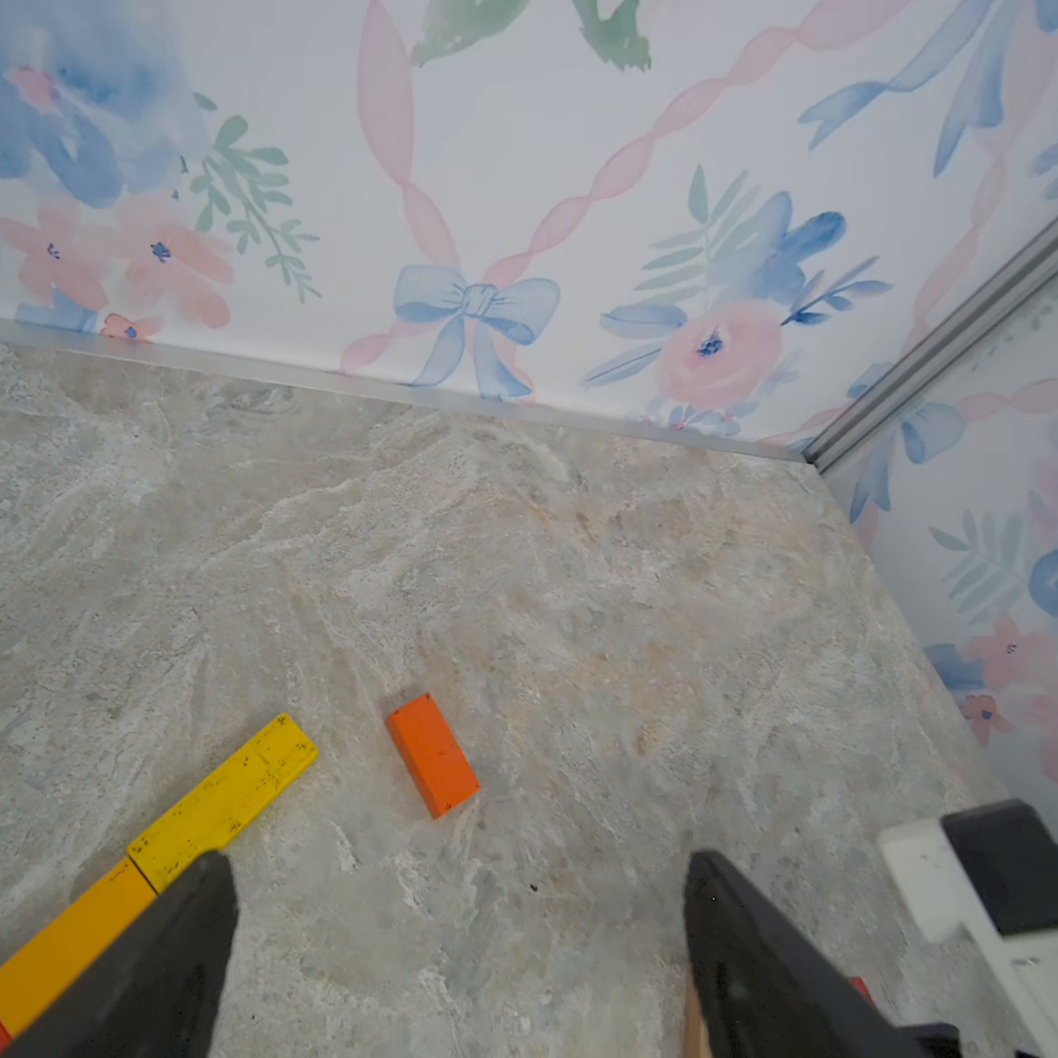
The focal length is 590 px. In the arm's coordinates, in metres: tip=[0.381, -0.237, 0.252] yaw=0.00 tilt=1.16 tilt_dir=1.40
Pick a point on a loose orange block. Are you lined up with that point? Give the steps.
Loose orange block: pixel (433, 751)
Spot straight below the gripper: (277, 973)
Gap right in the picture ≈ 0.067 m
Gap up in the picture ≈ 0.099 m
Picture right, in the arm's axes = (cos(yaw), sin(yaw)) = (cos(0.00), sin(0.00)) = (1.000, 0.000)
Picture up, in the arm's axes = (-sin(yaw), cos(yaw)) = (0.000, 1.000)
Move = gap right * picture right + gap up * picture up = 0.067 * (1.000, 0.000) + 0.099 * (0.000, 1.000) = (0.067, 0.099) m
Goal = tip + move = (0.381, -0.237) + (0.067, 0.099) = (0.448, -0.138) m
Length of the move = sqrt(0.067^2 + 0.099^2) = 0.120 m
Lined up (within 0.02 m)? 0.120 >= 0.02, so no
